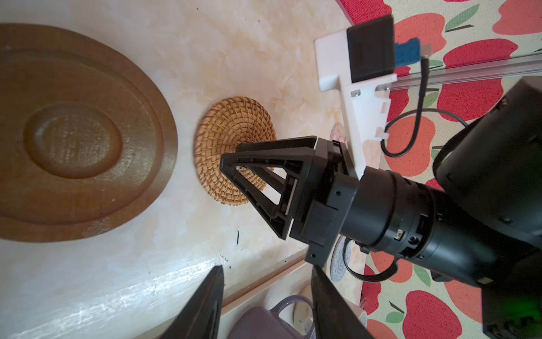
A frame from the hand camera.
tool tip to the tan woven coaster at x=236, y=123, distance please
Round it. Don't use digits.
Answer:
Fourteen centimetres.
